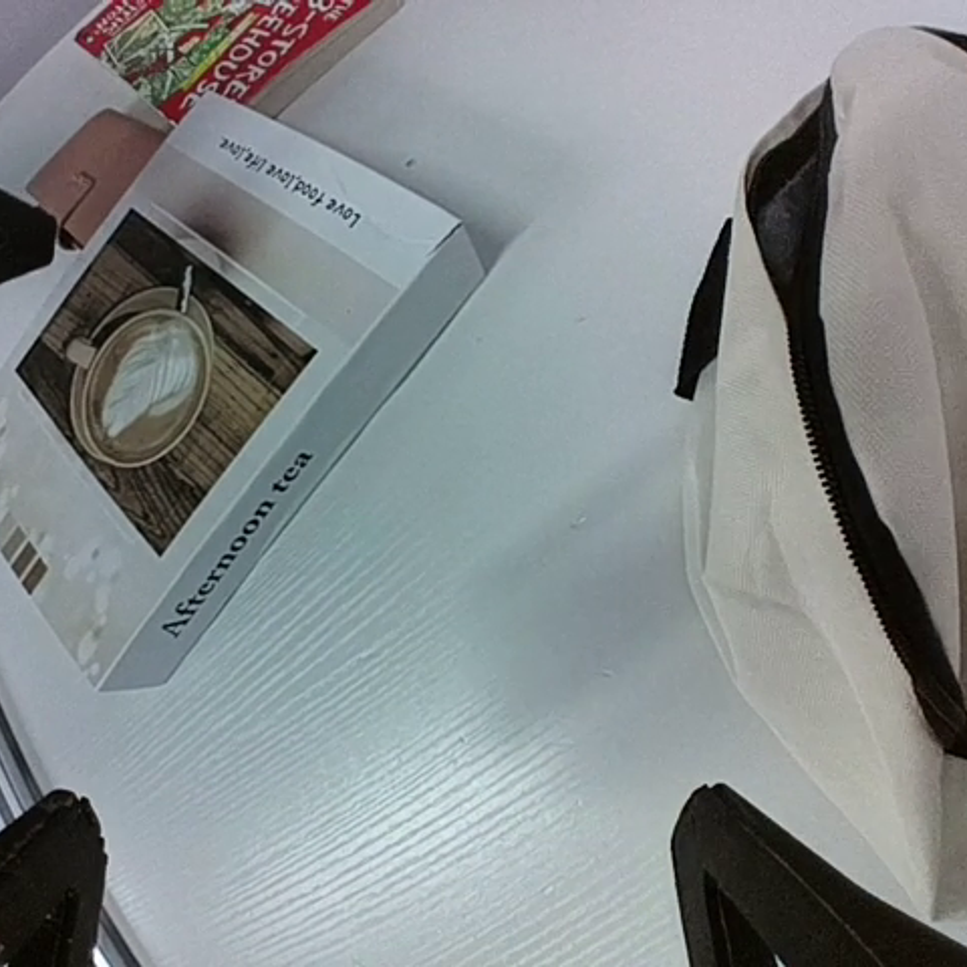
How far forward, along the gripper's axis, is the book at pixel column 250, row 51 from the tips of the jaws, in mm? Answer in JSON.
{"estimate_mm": 323}
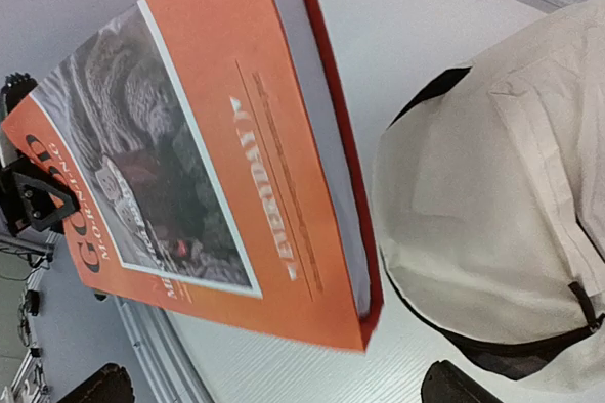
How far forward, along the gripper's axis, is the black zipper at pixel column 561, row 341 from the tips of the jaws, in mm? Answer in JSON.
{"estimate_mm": 84}
